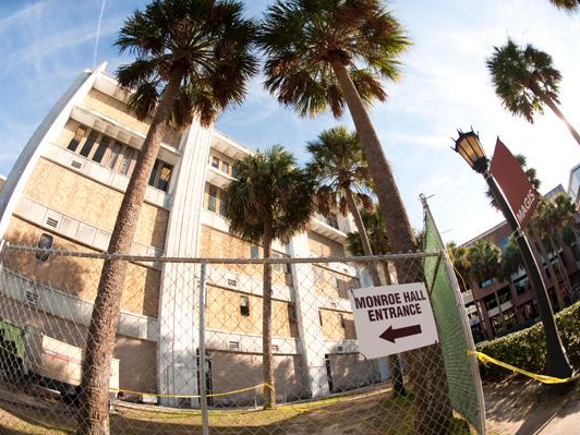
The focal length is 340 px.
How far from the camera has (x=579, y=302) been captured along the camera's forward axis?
667cm

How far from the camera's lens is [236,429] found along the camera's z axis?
833cm

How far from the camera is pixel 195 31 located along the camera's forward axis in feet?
30.9

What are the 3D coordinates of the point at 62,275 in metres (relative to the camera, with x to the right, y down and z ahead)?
(-9.03, 2.30, 13.53)

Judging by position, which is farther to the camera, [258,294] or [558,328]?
[258,294]

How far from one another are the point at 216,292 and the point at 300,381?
6831 mm

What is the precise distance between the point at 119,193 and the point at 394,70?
14.0 metres

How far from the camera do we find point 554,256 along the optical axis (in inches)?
1959

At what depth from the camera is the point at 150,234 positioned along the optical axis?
1696cm

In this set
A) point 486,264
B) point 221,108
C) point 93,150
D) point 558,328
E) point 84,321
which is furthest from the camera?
point 486,264

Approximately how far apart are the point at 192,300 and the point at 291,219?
19.4 feet

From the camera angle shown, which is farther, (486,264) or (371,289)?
(486,264)

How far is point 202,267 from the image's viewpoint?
3230 millimetres

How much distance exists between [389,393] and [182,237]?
1182 centimetres

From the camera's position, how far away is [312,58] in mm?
9363

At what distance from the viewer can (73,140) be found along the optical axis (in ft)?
56.1

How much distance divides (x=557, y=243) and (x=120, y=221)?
49749mm

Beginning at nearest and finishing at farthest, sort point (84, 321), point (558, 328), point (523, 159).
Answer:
point (558, 328), point (84, 321), point (523, 159)

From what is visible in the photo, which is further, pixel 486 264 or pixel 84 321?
pixel 486 264

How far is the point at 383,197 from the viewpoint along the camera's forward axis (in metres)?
6.49

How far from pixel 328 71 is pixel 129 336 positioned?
12627 mm

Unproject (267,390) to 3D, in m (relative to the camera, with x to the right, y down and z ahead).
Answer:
(-0.79, 6.13, 12.06)

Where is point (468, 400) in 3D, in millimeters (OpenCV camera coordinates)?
(1955, 2010, 3750)
